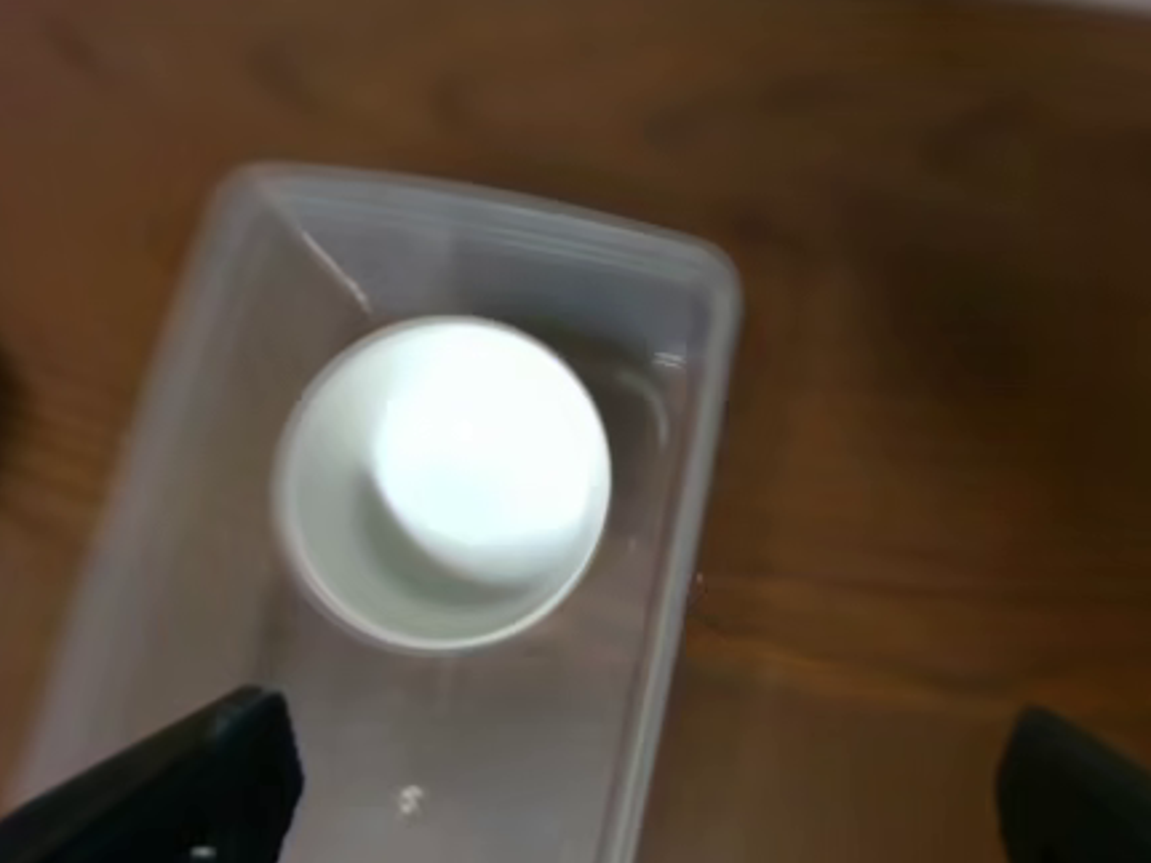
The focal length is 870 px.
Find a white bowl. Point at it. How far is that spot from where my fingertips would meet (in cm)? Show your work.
Where the fingertips would meet: at (634, 769), depth ≈ 9.5 cm
White bowl: at (444, 482), depth ≈ 33.7 cm
Forward = object depth − fingertip depth = 33.7 − 9.5 = 24.2 cm
Right of the fingertips ≈ -7.4 cm
Down from the fingertips ≈ -2.3 cm
Distance = √(forward² + right² + down²) = √(24.2² + (-7.4)² + (-2.3)²) = 25.4 cm
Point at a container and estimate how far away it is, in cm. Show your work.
Location: (474, 752)
Edges: (117, 491), (680, 616)
Size in the image = √((680 − 117)² + (616 − 491)²) = 577 px
Physical size ≈ 25.1 cm
Depth = focal length × physical size ÷ size in the image = 870 × 25.1 ÷ 577 = 37.8 cm
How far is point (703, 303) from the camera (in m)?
0.300
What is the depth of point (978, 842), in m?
0.337
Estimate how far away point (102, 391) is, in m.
0.387
